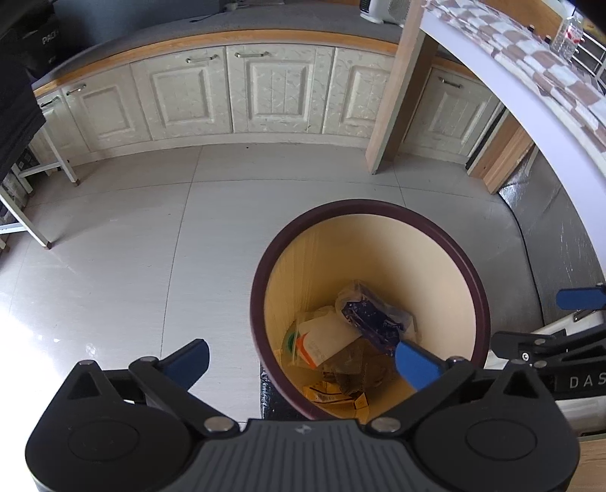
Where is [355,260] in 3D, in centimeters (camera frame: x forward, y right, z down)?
(39.7, 7.5, -2.2)

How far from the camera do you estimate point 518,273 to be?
904 mm

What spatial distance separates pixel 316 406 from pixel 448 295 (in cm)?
21.3

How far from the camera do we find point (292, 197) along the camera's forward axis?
0.945 metres

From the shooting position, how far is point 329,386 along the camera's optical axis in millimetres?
427

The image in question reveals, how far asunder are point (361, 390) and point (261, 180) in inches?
31.61

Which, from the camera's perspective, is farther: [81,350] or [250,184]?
[250,184]

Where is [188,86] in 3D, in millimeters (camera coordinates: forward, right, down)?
(765, -398, -666)

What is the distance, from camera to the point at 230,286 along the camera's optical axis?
789 mm

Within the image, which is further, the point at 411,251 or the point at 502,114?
the point at 502,114

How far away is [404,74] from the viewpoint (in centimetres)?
63.1

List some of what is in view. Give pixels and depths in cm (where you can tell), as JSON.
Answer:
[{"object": "checked cloth", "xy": [530, 64]}, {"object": "blue patterned plastic bag", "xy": [373, 318], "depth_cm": 41.7}, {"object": "wooden post", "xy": [394, 102], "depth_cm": 73.5}]

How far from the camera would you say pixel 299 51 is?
68.8 cm

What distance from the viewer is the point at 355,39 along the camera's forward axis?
0.624 m

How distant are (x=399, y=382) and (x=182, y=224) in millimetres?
796

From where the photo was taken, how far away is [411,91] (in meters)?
0.733

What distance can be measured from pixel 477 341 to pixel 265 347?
215 mm

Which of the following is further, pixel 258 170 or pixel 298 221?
pixel 258 170
